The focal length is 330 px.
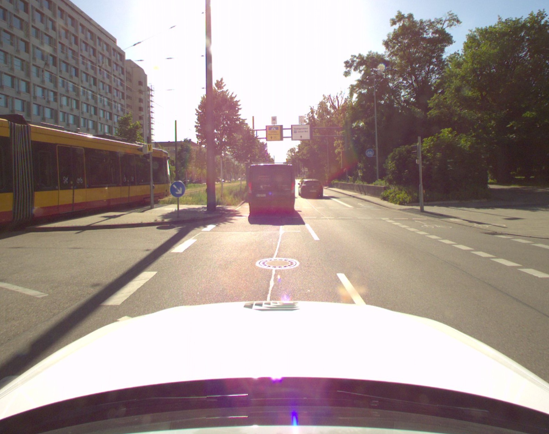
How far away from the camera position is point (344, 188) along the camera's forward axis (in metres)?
35.7

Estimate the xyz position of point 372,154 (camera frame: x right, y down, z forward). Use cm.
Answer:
(751, -475, 2541)

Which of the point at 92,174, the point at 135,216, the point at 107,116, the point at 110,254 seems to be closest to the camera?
the point at 110,254

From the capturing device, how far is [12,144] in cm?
933

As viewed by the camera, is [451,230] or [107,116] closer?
[451,230]

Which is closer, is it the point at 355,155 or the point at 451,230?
the point at 451,230

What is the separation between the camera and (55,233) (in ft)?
31.2

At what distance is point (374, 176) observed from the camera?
28856mm

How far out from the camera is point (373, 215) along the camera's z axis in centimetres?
1385

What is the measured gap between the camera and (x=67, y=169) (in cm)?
1215

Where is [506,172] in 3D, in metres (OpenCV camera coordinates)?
(27.60, -5.30, 40.17)

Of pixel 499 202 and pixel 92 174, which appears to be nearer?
pixel 92 174

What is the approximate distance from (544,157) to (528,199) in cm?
3438

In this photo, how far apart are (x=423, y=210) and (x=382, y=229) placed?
21.2 ft

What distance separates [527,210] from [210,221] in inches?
505

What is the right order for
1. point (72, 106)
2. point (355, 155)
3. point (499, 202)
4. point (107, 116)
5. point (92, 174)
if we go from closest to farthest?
point (92, 174) < point (499, 202) < point (355, 155) < point (72, 106) < point (107, 116)

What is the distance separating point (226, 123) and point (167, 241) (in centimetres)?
1401

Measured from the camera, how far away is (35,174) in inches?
412

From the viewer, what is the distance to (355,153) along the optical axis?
39.0m

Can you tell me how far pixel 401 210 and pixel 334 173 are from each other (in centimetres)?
3829

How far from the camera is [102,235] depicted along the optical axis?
351 inches

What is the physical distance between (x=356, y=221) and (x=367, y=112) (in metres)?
23.5

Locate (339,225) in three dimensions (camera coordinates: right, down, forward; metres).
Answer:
(2.12, 0.23, 11.13)
